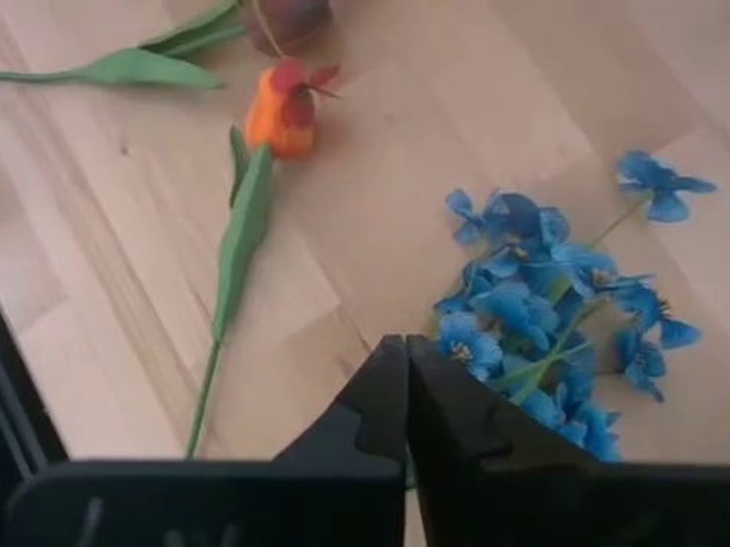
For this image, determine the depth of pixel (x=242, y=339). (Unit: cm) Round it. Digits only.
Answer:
26
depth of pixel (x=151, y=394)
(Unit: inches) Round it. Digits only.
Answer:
11
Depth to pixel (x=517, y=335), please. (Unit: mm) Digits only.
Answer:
198
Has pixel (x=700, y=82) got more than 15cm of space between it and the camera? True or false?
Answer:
True.
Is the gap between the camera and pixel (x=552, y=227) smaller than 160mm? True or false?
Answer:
False.
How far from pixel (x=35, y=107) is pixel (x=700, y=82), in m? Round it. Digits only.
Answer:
0.35
